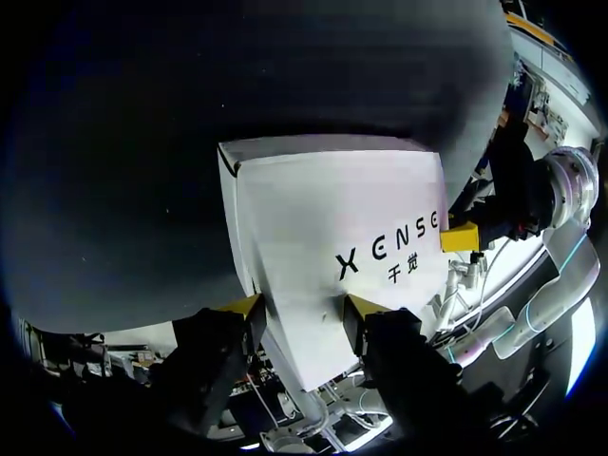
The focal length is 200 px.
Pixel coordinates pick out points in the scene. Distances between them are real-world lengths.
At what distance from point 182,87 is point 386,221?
0.145 metres

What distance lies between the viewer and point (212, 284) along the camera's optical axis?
0.652 ft

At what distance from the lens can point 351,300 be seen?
97 millimetres

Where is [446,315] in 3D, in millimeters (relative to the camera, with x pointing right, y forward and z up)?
(1011, 1072, -668)

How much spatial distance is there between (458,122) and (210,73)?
34.2 cm

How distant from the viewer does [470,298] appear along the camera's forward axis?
7.952 ft

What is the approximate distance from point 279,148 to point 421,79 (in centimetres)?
17.3

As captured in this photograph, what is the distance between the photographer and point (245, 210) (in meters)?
0.083

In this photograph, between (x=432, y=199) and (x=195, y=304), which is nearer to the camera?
(x=432, y=199)

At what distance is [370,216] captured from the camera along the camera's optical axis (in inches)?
4.49

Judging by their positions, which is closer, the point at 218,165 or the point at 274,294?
the point at 274,294

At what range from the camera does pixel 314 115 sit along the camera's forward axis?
126 millimetres

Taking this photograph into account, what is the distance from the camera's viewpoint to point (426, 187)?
14.6 centimetres

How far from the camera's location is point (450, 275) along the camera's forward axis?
3.729 feet

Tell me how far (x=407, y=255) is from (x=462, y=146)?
0.332 meters

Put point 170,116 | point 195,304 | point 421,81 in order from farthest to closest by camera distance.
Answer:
1. point 195,304
2. point 421,81
3. point 170,116

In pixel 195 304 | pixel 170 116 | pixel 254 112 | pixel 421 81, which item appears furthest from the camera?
pixel 195 304

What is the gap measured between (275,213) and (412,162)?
0.118m

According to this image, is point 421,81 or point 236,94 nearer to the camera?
point 236,94

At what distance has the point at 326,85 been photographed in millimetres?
112

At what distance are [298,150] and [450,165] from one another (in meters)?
0.376

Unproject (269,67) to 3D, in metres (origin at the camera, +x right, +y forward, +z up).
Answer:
(-0.021, 0.088, 0.089)

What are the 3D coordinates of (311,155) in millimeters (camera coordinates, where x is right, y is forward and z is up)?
(3, 93, 33)
